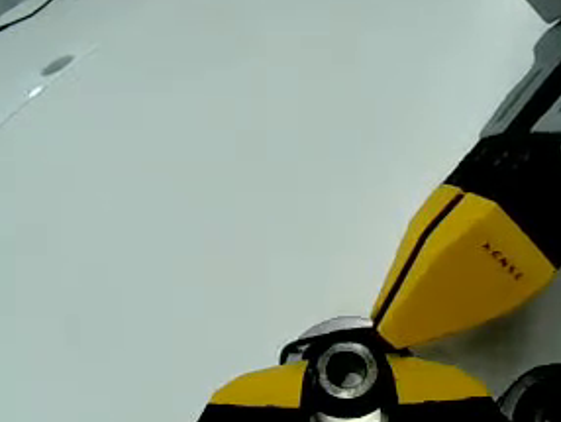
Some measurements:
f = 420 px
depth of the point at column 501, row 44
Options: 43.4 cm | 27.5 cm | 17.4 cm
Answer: 27.5 cm
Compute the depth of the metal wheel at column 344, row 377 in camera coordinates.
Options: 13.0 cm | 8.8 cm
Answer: 13.0 cm
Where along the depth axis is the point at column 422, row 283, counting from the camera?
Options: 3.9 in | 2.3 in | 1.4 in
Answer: 3.9 in
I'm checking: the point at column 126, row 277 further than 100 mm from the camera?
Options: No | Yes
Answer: Yes
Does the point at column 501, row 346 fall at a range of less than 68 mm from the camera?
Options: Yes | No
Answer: No
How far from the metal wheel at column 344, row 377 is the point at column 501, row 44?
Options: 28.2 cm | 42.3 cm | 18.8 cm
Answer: 28.2 cm
